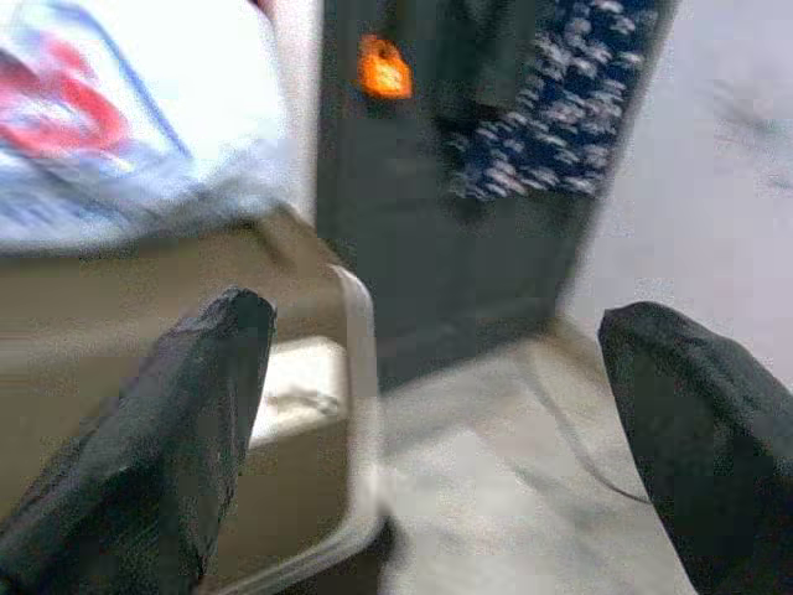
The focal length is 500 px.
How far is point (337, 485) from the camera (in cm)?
35.7
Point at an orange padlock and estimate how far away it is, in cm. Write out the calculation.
Position in the image: (384, 68)
Edges: (385, 40), (385, 98)
Span in the image = 98 - 40 = 58 px
True span ≈ 8.5 cm
Depth = focal length * true span / span in the image = 500 * 8.5 / 58 = 73.3 cm
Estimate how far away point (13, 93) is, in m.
0.292
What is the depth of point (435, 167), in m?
0.924
